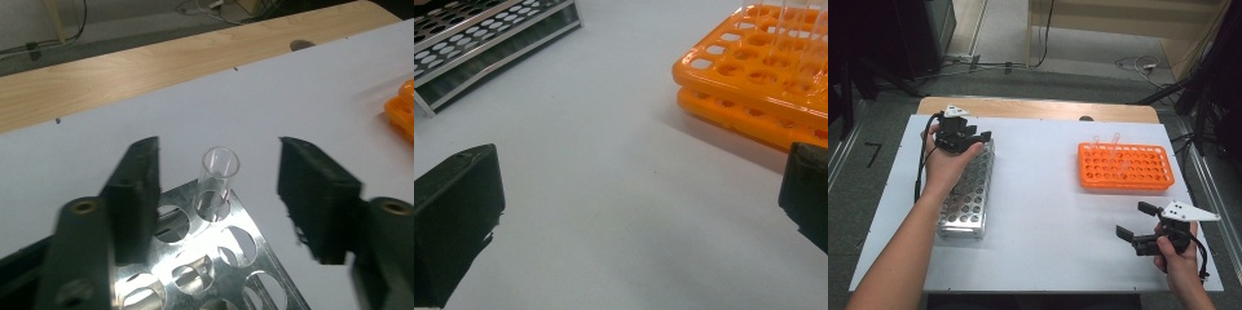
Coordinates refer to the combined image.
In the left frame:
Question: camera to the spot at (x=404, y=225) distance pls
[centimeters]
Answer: 6.5cm

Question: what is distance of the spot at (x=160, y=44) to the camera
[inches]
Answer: 14.3in

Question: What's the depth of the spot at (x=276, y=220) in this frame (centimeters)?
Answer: 22.3cm

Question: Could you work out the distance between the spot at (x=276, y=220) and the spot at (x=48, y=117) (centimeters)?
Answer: 23.2cm

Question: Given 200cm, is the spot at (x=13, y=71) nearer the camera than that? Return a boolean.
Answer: true

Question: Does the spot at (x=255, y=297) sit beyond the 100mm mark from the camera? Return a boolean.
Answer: true

